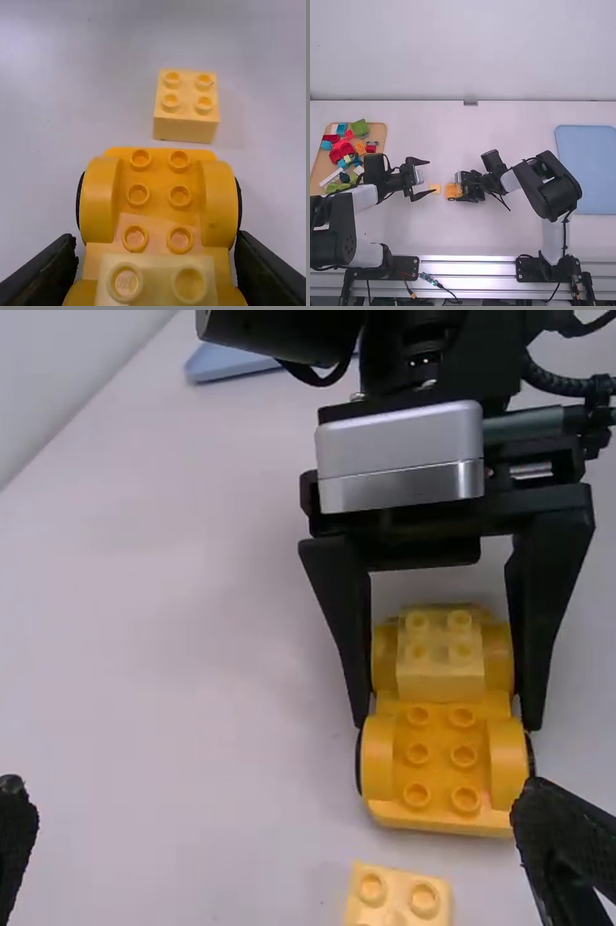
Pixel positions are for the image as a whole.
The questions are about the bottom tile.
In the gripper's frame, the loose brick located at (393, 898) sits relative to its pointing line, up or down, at 76 millimeters down.
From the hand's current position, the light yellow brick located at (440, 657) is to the right.
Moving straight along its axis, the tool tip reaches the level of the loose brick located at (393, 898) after 34 millimeters.
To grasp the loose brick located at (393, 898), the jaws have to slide right.
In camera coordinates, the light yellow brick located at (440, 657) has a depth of 192 millimeters.
